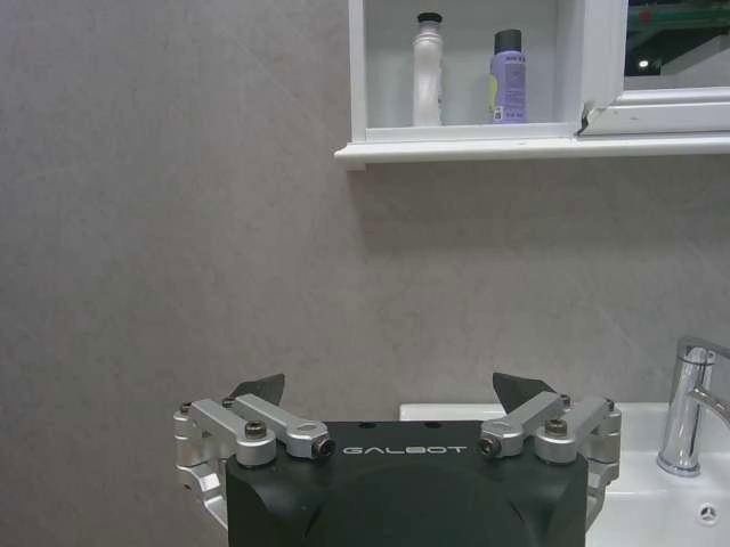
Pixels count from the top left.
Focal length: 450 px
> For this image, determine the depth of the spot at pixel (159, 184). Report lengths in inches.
It's 27.2 inches away.
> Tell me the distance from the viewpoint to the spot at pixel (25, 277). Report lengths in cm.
The spot at pixel (25, 277) sits about 72.8 centimetres away.
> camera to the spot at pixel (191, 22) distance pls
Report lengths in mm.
Close to 653 millimetres.
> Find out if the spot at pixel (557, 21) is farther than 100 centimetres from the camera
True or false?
False.
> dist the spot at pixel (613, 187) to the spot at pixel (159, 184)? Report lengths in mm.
Approximately 680 millimetres.
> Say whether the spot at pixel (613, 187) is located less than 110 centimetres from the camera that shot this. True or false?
True.
